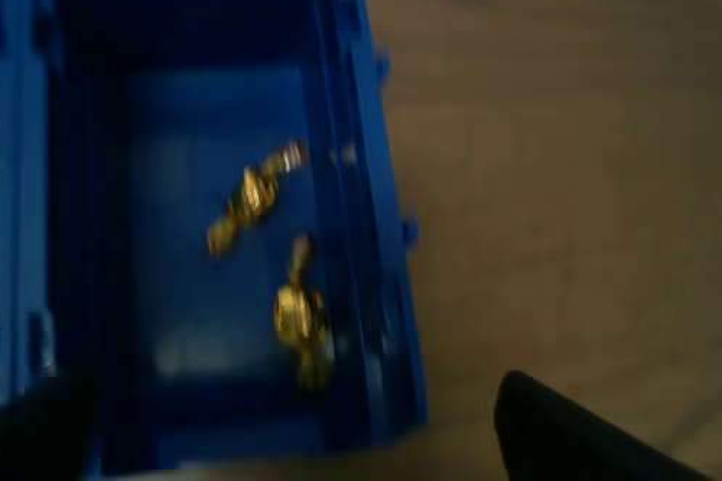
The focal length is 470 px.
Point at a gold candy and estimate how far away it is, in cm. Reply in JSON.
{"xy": [251, 200], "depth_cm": 19.6}
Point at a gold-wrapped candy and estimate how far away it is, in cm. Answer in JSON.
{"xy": [299, 314], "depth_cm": 18.8}
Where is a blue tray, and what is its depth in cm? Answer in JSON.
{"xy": [139, 74], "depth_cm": 21.0}
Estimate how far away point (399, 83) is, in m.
0.236
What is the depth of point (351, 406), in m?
0.169
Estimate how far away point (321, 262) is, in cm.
20.1
